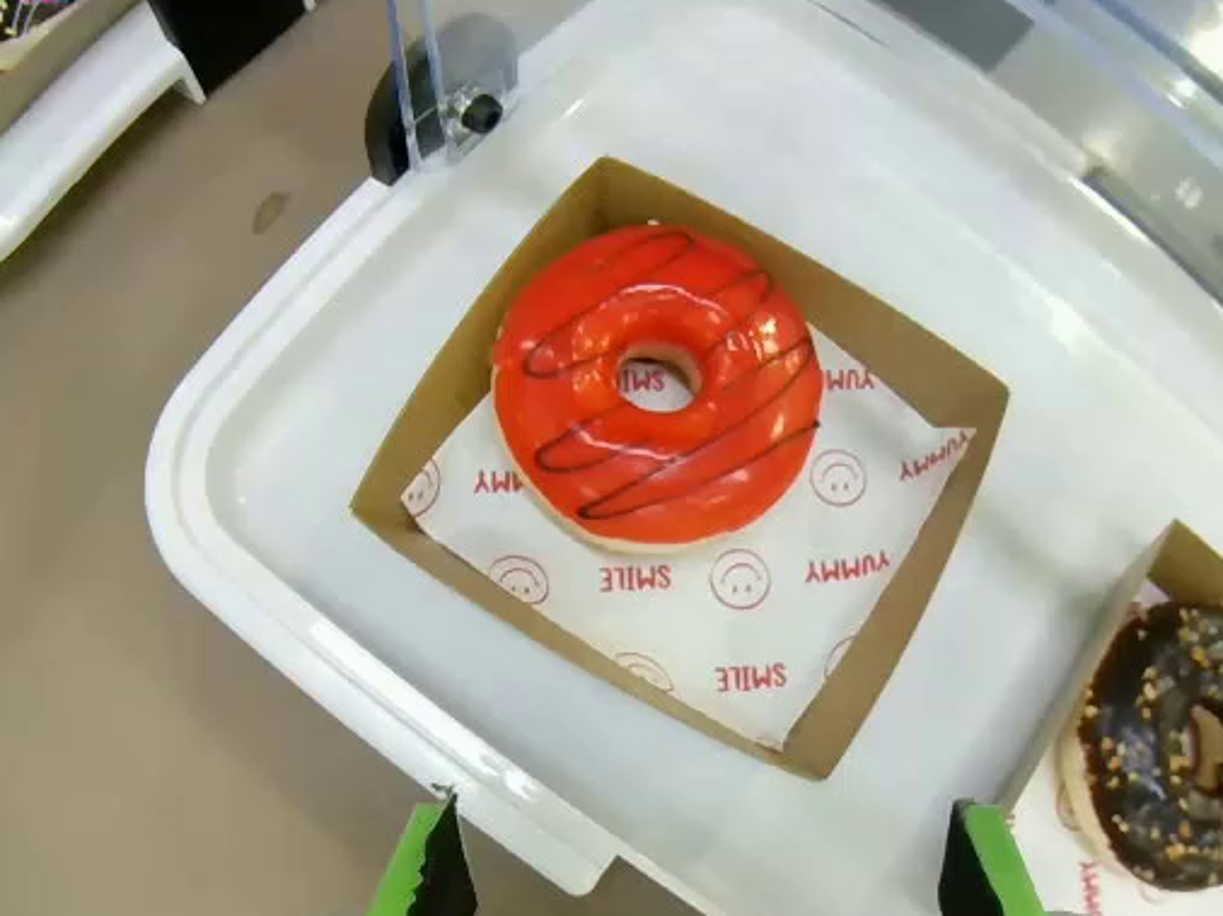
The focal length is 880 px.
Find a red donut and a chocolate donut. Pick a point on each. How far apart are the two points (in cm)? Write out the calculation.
Red donut: at (641, 479), depth ≈ 22.2 cm
Chocolate donut: at (1183, 818), depth ≈ 22.3 cm
Gap in the image plane ≈ 18.4 cm
Depth gap = 22.3 - 22.2 = 0.1 cm
Straight-line distance = √(gap in the image plane² + depth gap²) = √(18.4² + 0.1²) = 18.4 cm
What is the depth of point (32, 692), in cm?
22.4
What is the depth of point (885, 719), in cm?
25.0
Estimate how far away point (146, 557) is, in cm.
23.7
